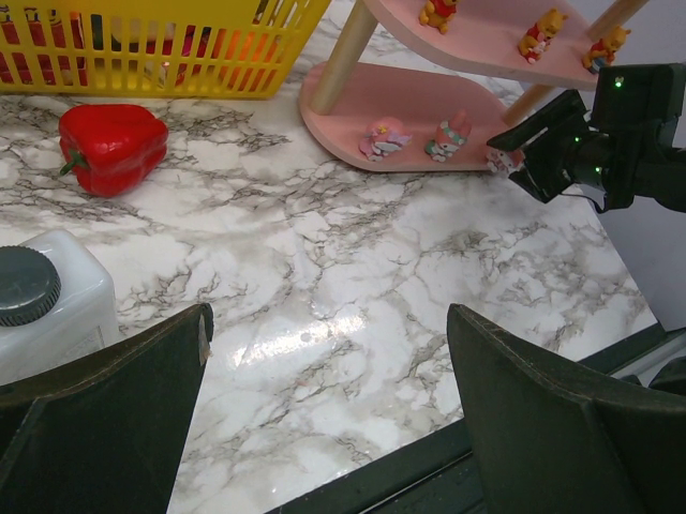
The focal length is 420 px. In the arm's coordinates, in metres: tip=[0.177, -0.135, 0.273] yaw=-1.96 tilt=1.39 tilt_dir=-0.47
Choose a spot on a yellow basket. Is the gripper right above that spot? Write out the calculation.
Yellow basket: pixel (210, 48)
Spot straight below the gripper: (214, 415)
Offset right in the image ~ -0.068 m
Offset up in the image ~ 0.336 m
Image right, in the arm's axes = (cos(yaw), sin(yaw)) = (cos(-1.96), sin(-1.96)) = (-0.379, -0.925)
Image up, in the arm's axes = (-sin(yaw), cos(yaw)) = (0.925, -0.379)
Move = offset right * image right + offset up * image up = -0.068 * (-0.379, -0.925) + 0.336 * (0.925, -0.379) = (0.337, -0.064) m
New position = tip + move = (0.177, -0.135) + (0.337, -0.064) = (0.514, -0.199) m
Distance to move = sqrt(0.337**2 + (-0.064)**2) = 0.343 m
Lined up (within 0.02 m)? 0.343 >= 0.02, so no
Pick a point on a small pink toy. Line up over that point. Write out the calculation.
Small pink toy: pixel (387, 136)
Spot straight below the gripper: (214, 415)
Offset right in the image ~ 0.139 m
Offset up in the image ~ 0.304 m
Image right, in the arm's axes = (cos(yaw), sin(yaw)) = (cos(-1.96), sin(-1.96)) = (-0.379, -0.925)
Image up, in the arm's axes = (-sin(yaw), cos(yaw)) = (0.925, -0.379)
Move = offset right * image right + offset up * image up = 0.139 * (-0.379, -0.925) + 0.304 * (0.925, -0.379) = (0.229, -0.244) m
New position = tip + move = (0.177, -0.135) + (0.229, -0.244) = (0.406, -0.379) m
Distance to move = sqrt(0.229**2 + (-0.244)**2) = 0.335 m
Already lined up (within 0.02 m)? 0.335 >= 0.02, so no
